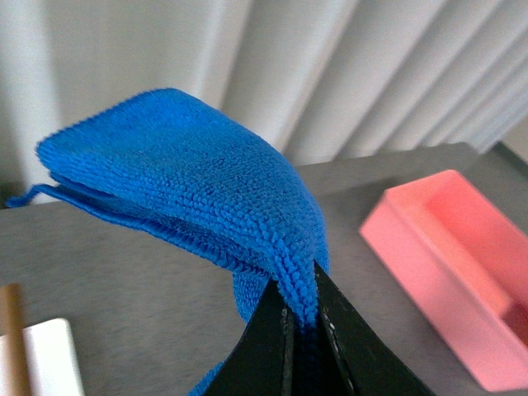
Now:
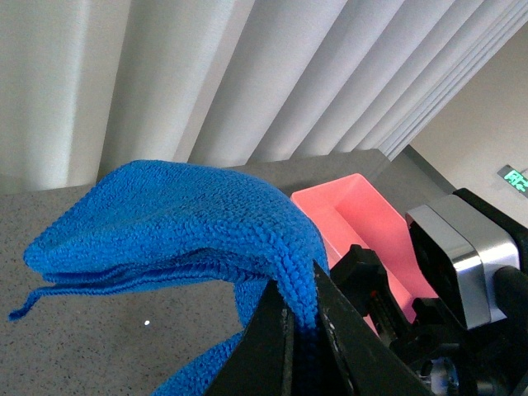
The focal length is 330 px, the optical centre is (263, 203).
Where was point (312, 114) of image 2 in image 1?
[402, 108]
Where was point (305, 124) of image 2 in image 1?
[394, 119]
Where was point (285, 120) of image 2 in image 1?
[374, 116]
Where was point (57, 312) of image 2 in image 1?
[177, 294]
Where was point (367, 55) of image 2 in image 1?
[467, 43]
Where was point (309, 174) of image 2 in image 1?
[395, 170]
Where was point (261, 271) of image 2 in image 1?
on the gripper
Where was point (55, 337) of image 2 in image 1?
[178, 316]
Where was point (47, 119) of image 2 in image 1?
hidden
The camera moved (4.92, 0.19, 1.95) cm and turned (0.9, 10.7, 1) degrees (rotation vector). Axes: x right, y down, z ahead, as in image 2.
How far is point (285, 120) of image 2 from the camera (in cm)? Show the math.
Same point in image 1: (374, 116)
Lens distortion: small
Corrected for the turn = (374, 116) rotated by (-0.9, -10.7, -1) degrees = (307, 124)
Parallax in x = 307 - 285 = 22 px
Pixels from centre = 307 - 263 = 44 px
Depth = (focal length · move right - pixels from centre · move ahead) / parallax = (330 · 4.92 - 44 · 1.95) / 22 = (1623.6 - 85.8) / 22 = 1537.8 / 22 = 69.9 cm
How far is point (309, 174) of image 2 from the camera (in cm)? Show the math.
Same point in image 1: (395, 170)
Lens distortion: small
Corrected for the turn = (395, 170) rotated by (-0.9, -10.7, -1) degrees = (327, 175)
Parallax in x = 327 - 309 = 18 px
Pixels from centre = 327 - 263 = 64 px
Depth = (focal length · move right - pixels from centre · move ahead) / parallax = (330 · 4.92 - 64 · 1.95) / 18 = (1623.6 - 124.8) / 18 = 1498.8 / 18 = 83.3 cm
